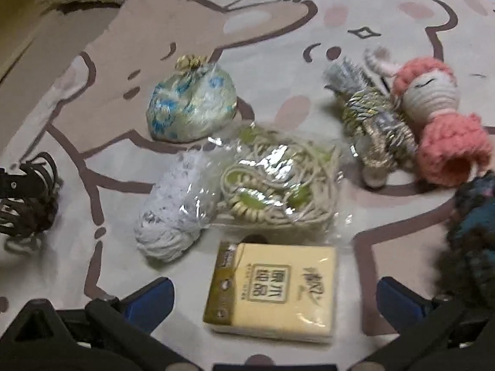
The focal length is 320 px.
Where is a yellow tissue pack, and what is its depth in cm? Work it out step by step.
Position in the image: (267, 291)
Endpoints: (210, 287), (334, 294)
Apparent span = √((334 - 210)² + (294 - 287)²) = 124 px
Real span ≈ 7.2 cm
Distance from the camera = focal length · real span / apparent span = 320 · 7.2 / 124 = 18.6 cm
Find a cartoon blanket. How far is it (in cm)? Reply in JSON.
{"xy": [274, 29], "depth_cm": 34.6}
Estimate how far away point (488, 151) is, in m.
0.18
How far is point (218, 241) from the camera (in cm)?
22.6
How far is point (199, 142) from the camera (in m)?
0.28
